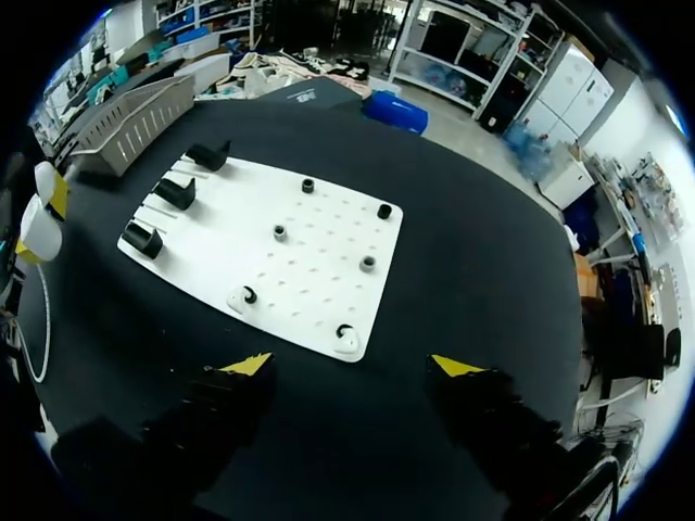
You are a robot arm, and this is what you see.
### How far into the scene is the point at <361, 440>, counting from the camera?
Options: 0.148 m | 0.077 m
0.148 m

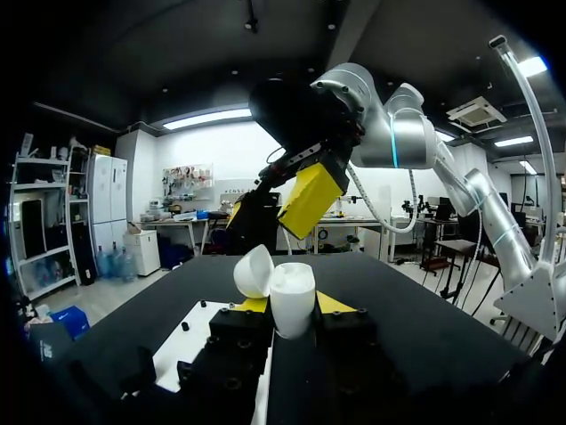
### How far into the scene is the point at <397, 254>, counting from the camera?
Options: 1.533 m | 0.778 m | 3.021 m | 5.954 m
3.021 m

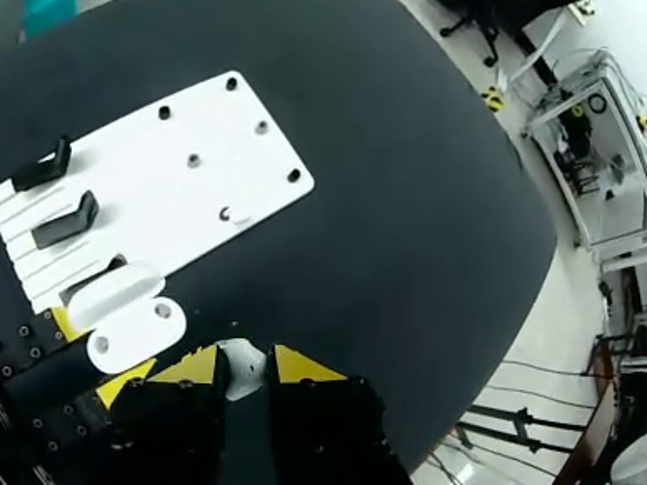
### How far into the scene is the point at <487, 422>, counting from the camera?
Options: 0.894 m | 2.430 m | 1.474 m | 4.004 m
1.474 m

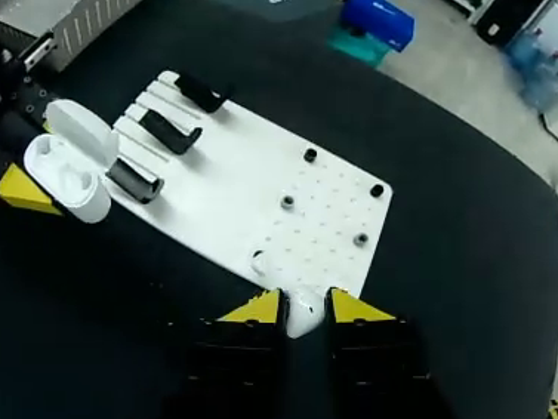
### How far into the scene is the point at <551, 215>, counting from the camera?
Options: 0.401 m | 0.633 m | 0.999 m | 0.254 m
0.401 m

